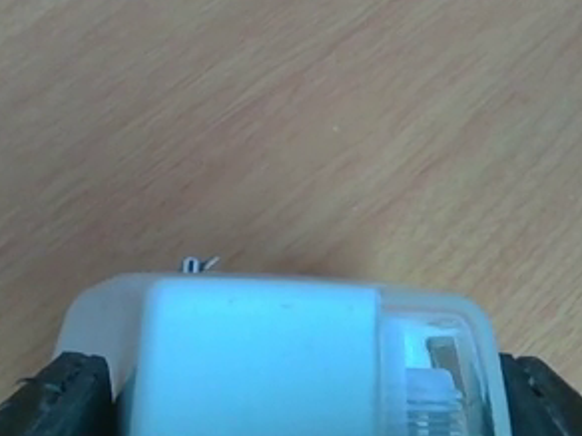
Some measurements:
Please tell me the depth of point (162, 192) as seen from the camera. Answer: ~28.5cm
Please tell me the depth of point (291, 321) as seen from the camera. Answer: ~8.2cm
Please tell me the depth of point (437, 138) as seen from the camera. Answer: ~30.0cm
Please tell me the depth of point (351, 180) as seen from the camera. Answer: ~29.3cm
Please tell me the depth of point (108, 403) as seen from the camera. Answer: ~9.4cm
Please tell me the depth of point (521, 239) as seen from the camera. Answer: ~29.4cm
